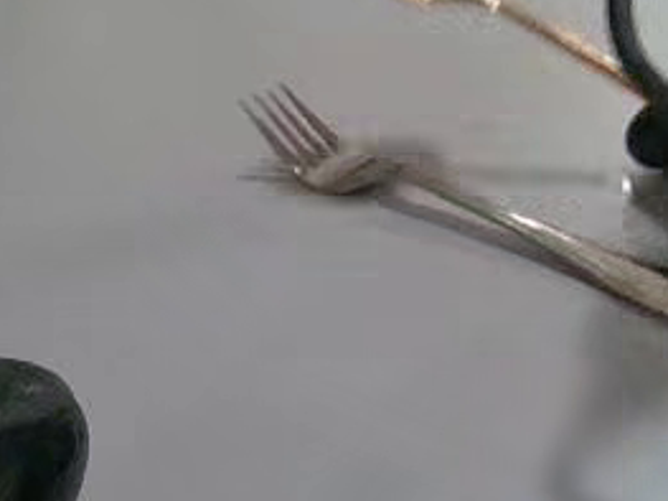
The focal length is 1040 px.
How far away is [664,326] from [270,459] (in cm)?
10.7

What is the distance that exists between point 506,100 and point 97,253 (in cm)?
15.5

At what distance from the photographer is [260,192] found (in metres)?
0.358

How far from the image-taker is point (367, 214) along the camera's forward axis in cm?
33.5

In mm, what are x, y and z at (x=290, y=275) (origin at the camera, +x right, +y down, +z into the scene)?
(-13, 8, 316)

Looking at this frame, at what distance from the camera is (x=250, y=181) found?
36.4 cm

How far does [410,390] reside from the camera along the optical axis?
0.265m

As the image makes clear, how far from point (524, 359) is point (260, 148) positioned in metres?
0.153

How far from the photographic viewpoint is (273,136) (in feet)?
1.259

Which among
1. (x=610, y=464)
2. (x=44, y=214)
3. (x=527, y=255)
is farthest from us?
(x=44, y=214)

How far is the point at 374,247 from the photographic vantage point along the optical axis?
320mm

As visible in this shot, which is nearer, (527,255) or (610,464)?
(610,464)

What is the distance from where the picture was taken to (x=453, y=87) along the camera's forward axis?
1.291 feet

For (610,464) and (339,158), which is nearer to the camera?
(610,464)

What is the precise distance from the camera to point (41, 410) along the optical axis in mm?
90

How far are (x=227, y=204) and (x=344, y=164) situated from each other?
42mm

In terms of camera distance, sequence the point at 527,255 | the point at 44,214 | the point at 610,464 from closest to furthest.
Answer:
the point at 610,464
the point at 527,255
the point at 44,214

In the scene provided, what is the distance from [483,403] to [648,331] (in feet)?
0.160

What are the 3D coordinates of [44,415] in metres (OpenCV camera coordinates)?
(-0.025, 0.014, 0.089)

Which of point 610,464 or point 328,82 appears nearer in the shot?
point 610,464

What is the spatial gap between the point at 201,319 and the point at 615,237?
124 millimetres

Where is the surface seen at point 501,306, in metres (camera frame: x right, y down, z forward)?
(0.046, 0.016, 0.287)

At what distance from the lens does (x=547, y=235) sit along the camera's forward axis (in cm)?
30.7
